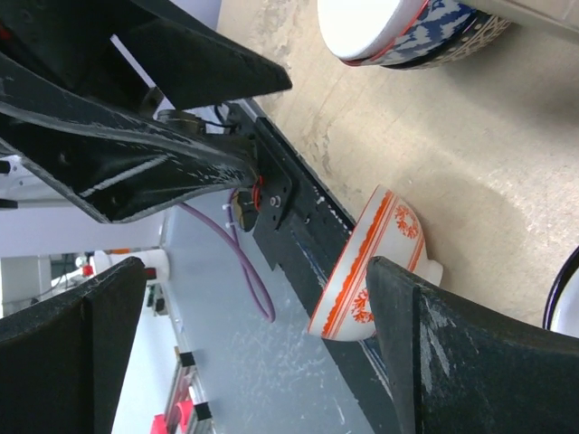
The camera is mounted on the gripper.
> Give me the range from the camera to the spot at (52, 383). Measure in cm.
about 7.8 cm
> Could you estimate how much farther the spot at (369, 146) is from the camera than the spot at (545, 346) (cm)?
about 26.8 cm
> Depth reading at the spot at (363, 318) (cm)?
about 23.7 cm
> please estimate depth for the spot at (469, 119)
Measure in cm.
about 25.6 cm
